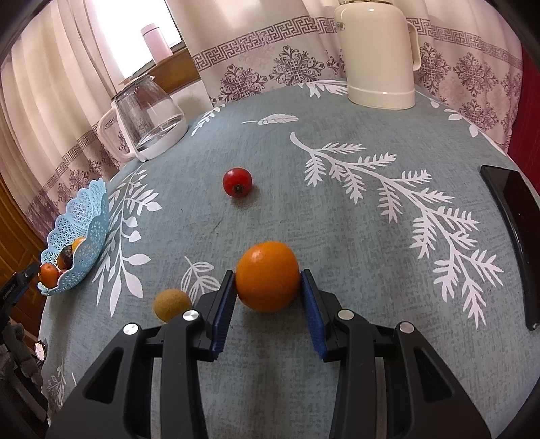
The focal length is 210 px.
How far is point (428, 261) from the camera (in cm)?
10.3
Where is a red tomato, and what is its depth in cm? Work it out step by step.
Position in the image: (237, 179)
Edges: (237, 167), (237, 197)
Size in the image = 197 - 167 = 30 px
True size ≈ 2.9 cm
Distance = focal length * true size / size in the image = 210 * 2.9 / 30 = 20.3 cm
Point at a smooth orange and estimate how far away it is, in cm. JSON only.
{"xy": [267, 276], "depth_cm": 10.1}
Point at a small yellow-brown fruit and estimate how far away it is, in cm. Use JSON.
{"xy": [171, 302], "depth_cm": 12.3}
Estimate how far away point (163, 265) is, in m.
0.175
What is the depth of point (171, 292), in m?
0.128
